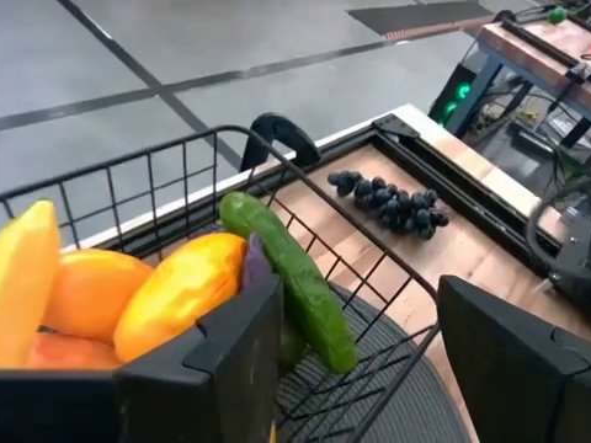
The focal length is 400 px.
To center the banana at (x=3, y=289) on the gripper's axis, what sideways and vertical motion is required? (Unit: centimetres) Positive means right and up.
-17.3, -4.1
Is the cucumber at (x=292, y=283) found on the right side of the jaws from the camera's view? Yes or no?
no
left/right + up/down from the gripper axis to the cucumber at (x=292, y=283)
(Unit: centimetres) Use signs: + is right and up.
-3.9, -8.2
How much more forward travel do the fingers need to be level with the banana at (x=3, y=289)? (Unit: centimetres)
7.5
